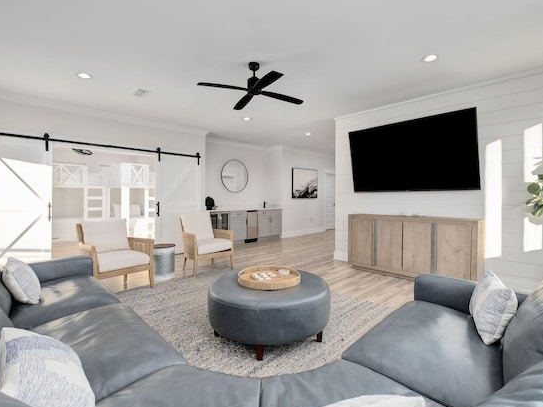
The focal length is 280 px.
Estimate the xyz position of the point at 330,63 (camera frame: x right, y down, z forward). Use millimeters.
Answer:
(634, -1495, 3003)

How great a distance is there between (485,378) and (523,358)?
215 mm

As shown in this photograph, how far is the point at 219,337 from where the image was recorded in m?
2.29

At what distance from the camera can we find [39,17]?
7.55 ft

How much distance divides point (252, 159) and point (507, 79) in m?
5.59

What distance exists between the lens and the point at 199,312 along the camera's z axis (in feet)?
9.16

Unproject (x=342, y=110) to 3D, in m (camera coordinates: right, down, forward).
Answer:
(1.18, -1.53, 4.63)

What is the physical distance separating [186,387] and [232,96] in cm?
363

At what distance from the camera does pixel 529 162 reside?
320 cm

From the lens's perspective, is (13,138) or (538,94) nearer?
(538,94)

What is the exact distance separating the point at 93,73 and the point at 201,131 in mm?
2710

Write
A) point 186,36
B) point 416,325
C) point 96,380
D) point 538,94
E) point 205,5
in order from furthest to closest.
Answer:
point 538,94
point 186,36
point 205,5
point 416,325
point 96,380

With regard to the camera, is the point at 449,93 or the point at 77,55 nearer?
the point at 77,55

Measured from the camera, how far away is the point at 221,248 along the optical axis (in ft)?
14.1

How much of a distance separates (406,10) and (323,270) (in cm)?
337

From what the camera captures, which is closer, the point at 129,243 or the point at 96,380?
the point at 96,380

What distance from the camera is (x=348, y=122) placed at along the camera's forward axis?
4.91 meters

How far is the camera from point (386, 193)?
14.7 ft

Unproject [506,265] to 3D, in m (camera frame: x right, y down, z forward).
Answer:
(2.88, 0.76, 3.39)

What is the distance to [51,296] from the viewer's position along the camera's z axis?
2029mm

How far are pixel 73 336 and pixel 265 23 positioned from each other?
2.53 m

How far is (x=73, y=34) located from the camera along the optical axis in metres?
2.52

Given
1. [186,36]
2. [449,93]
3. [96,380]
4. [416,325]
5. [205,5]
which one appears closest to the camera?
[96,380]
